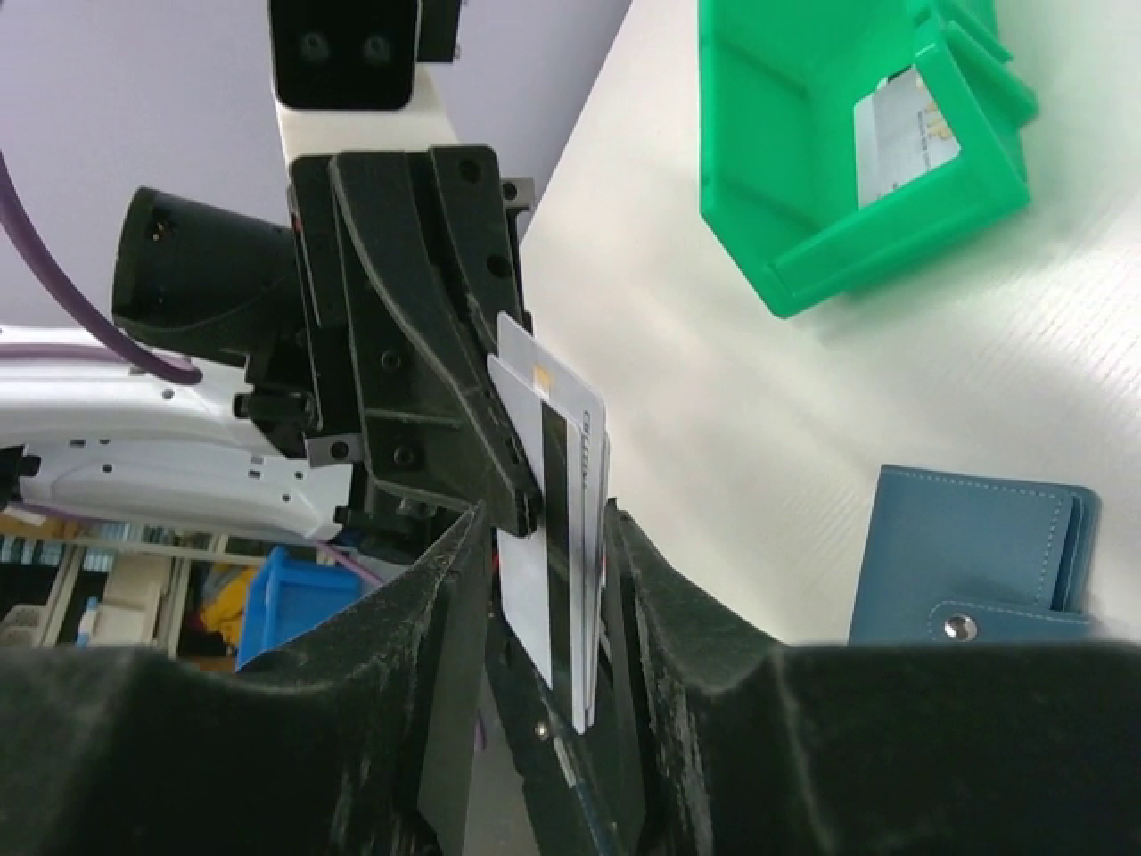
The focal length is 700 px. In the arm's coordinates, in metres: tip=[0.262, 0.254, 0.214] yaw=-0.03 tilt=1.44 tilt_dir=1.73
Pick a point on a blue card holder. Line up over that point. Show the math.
Blue card holder: at (972, 557)
Where the gripper would land: (571, 529)
Gap right in the image ≈ -0.003 m
Gap up in the image ≈ 0.023 m, after correcting for the viewing angle (in raw pixels, the point is below the landing spot)
Image right, in the arm's axes = (cos(yaw), sin(yaw)) = (cos(-0.03), sin(-0.03)) = (1.000, -0.030)
Image up, in the arm's axes = (-sin(yaw), cos(yaw)) = (0.030, 1.000)
Move = gap right × image right + gap up × image up = -0.003 × (1.000, -0.030) + 0.023 × (0.030, 1.000) = (-0.002, 0.023) m
New position = tip + move = (0.262, 0.254) + (-0.002, 0.023) = (0.260, 0.277) m
Length of the move = √((-0.002)² + 0.023²) = 0.023 m
Lined up before moving (within 0.02 m)? 0.023 ≥ 0.02, so no
